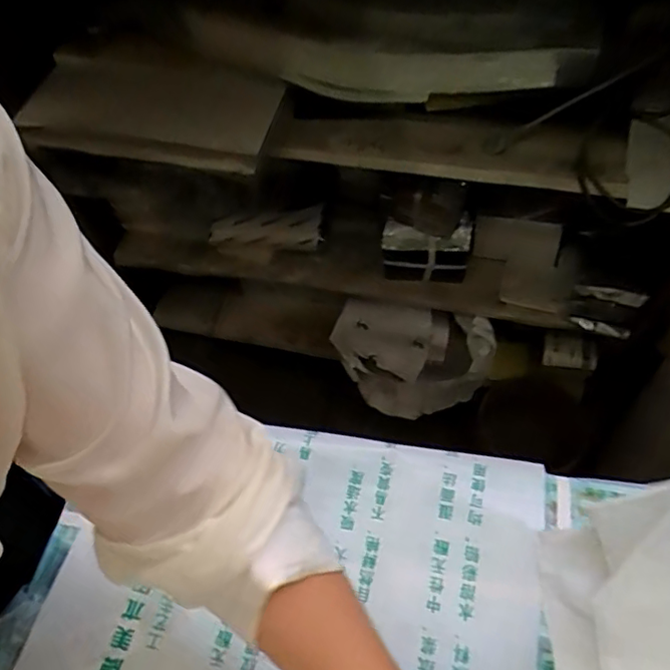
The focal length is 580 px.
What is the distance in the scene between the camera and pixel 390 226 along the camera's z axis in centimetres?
96.8

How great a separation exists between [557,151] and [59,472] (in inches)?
27.57

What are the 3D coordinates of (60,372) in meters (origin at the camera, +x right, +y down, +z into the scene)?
(-0.124, 0.017, 0.262)

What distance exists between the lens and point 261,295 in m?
1.301

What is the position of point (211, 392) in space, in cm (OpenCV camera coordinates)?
(-7.5, 3.5, 35.2)

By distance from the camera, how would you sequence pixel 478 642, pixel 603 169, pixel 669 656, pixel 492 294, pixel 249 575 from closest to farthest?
pixel 669 656 < pixel 249 575 < pixel 478 642 < pixel 603 169 < pixel 492 294

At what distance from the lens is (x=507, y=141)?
0.786m

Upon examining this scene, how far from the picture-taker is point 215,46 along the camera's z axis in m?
0.842

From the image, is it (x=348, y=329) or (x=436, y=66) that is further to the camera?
(x=348, y=329)

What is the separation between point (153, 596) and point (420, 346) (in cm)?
71.5

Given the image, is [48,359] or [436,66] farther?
[436,66]

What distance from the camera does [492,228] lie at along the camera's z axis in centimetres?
101.8

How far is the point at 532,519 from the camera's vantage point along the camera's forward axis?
0.505 m

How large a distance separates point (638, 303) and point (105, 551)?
841 mm

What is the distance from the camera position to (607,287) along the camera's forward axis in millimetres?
898

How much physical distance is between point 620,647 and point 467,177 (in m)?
0.629

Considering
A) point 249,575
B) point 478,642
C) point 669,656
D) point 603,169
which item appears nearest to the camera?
point 669,656

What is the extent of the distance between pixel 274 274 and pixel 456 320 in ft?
1.162

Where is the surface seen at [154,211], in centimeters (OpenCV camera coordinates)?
(-31.9, -22.0, 103.0)

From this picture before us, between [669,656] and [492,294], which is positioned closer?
[669,656]

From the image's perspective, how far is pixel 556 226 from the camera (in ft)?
3.098

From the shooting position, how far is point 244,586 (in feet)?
1.022

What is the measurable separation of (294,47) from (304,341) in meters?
0.621
